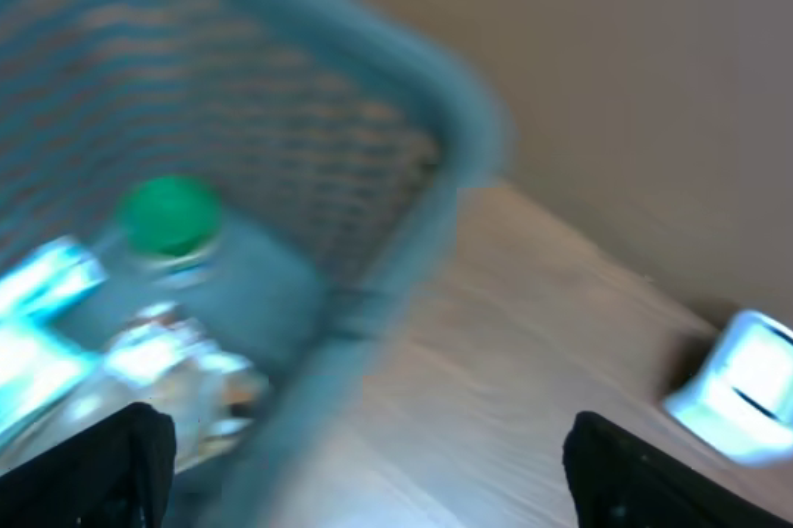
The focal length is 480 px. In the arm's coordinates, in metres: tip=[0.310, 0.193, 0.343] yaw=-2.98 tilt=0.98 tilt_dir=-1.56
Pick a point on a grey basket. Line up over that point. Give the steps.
Grey basket: pixel (71, 97)
Spot straight below the gripper: (269, 503)
Offset right in the image ≈ -0.175 m
Offset up in the image ≈ 0.248 m
Image right, in the arm's axes = (cos(yaw), sin(yaw)) = (cos(-2.98), sin(-2.98)) = (-0.987, -0.161)
Image up, in the arm's axes = (-sin(yaw), cos(yaw)) = (0.161, -0.987)
Move = offset right * image right + offset up * image up = -0.175 * (-0.987, -0.161) + 0.248 * (0.161, -0.987) = (0.213, -0.217) m
New position = tip + move = (0.310, 0.193) + (0.213, -0.217) = (0.523, -0.024) m
Distance to move = sqrt(0.213^2 + (-0.217)^2) = 0.304 m
Lined up before the move (within 0.02 m)? 0.304 >= 0.02, so no
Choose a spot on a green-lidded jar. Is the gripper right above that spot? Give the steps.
Green-lidded jar: pixel (172, 207)
Spot straight below the gripper: (269, 503)
Offset right in the image ≈ -0.104 m
Offset up in the image ≈ 0.203 m
Image right, in the arm's axes = (cos(yaw), sin(yaw)) = (cos(-2.98), sin(-2.98)) = (-0.987, -0.161)
Image up, in the arm's axes = (-sin(yaw), cos(yaw)) = (0.161, -0.987)
Move = offset right * image right + offset up * image up = -0.104 * (-0.987, -0.161) + 0.203 * (0.161, -0.987) = (0.135, -0.184) m
New position = tip + move = (0.310, 0.193) + (0.135, -0.184) = (0.445, 0.009) m
Distance to move = sqrt(0.135^2 + (-0.184)^2) = 0.228 m
Lined up (within 0.02 m)? 0.228 >= 0.02, so no
